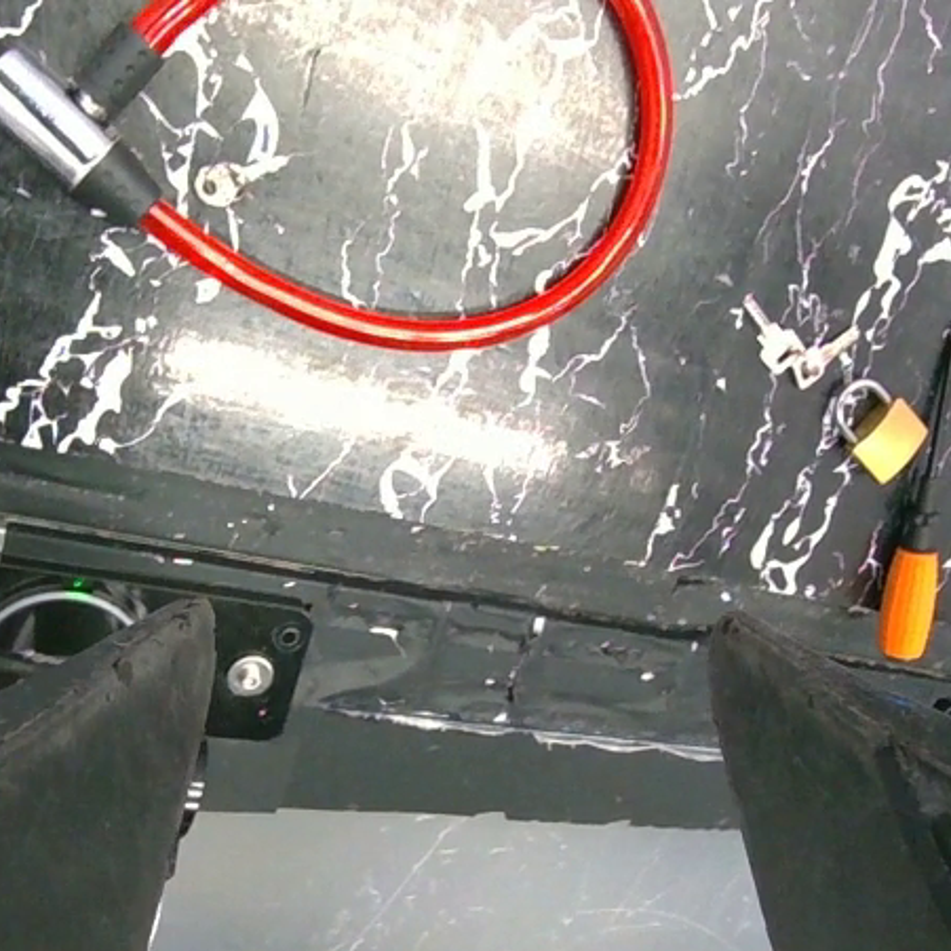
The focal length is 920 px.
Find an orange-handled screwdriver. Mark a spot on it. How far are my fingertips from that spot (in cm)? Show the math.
Where the fingertips would meet: at (456, 623), depth ≈ 14.9 cm
Orange-handled screwdriver: at (911, 580), depth ≈ 49.7 cm
Forward = object depth - fingertip depth = 49.7 - 14.9 = 34.8 cm
Right of the fingertips ≈ 24.4 cm
Down from the fingertips ≈ 1.8 cm
Straight-line distance = √(forward² + right² + down²) = √(34.8² + 24.4² + 1.8²) = 42.5 cm
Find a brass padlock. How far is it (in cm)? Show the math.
Pixel: (886, 437)
Edge pixels: (852, 450), (901, 401)
Apparent size = √((901 - 852)² + (450 - 401)²) = 69 px
Physical size ≈ 3.5 cm
Distance = focal length × physical size / apparent size = 920 × 3.5 / 69 = 46.7 cm
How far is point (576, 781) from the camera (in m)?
0.496
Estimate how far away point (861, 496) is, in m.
0.489
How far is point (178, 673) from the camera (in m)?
0.133
